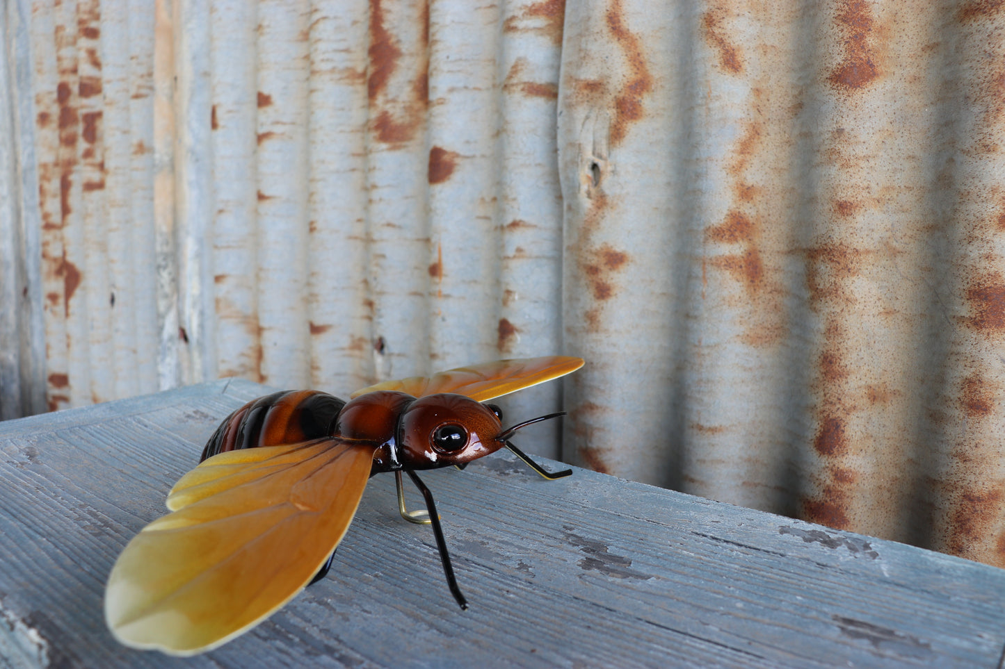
(1) Distance between the metal bee sculpture at (302, 497) and the point at (955, 394) please
Report lengths in inches. Reply in plain English.
Solution: A string stretched from the metal bee sculpture at (302, 497) to the point at (955, 394) would measure 17.3 inches.
(2) How far from the camera would you say the metal bee sculpture at (302, 497) is? Report lengths in inches. Reply in plain English.
Solution: The distance from the camera to the metal bee sculpture at (302, 497) is 13.8 inches.
(3) How much distance separates the camera from the point at (970, 260)? Report lengths in inches. Reply in plain English.
Solution: Along the camera's viewing axis, the point at (970, 260) is 19.5 inches out.
(4) What's the depth to the point at (955, 394)? Report lengths in inches. Reply in plain English.
Solution: The estimated depth of the point at (955, 394) from the camera is 20.1 inches.
(5) How far is the point at (923, 67) from me, looking through this camera? Report lengths in inches. Reply in plain English.
Solution: The point at (923, 67) sits 20.6 inches from the camera.
(6) Depth of the point at (976, 376) from the viewer? Report lengths in inches. Reply in plain English.
Solution: Along the camera's viewing axis, the point at (976, 376) is 19.7 inches out.
